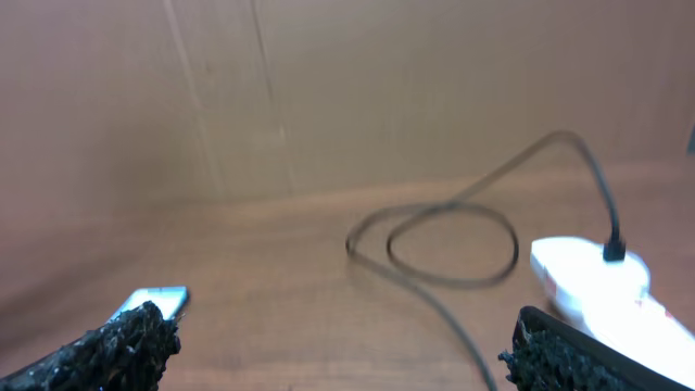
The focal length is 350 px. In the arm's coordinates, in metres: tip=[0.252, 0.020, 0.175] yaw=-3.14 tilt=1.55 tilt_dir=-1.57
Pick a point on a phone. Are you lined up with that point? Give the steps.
Phone: at (167, 297)
Where the gripper would land if lowered vertically: below the picture
Gap right in the picture ≈ -0.242 m
Gap up in the picture ≈ 0.250 m
Picture right, in the arm's axes = (cos(yaw), sin(yaw)) = (cos(-3.14), sin(-3.14)) = (-1.000, -0.002)
Picture up, in the arm's axes = (-sin(yaw), cos(yaw)) = (0.002, -1.000)
Move = gap right * picture right + gap up * picture up = -0.242 * (-1.000, -0.002) + 0.250 * (0.002, -1.000) = (0.242, -0.250) m
Goal = tip + move = (0.252, 0.020) + (0.242, -0.250) = (0.494, -0.230) m
Length of the move = sqrt(0.242^2 + (-0.250)^2) = 0.348 m
Lined up (within 0.02 m)? 0.348 >= 0.02, so no
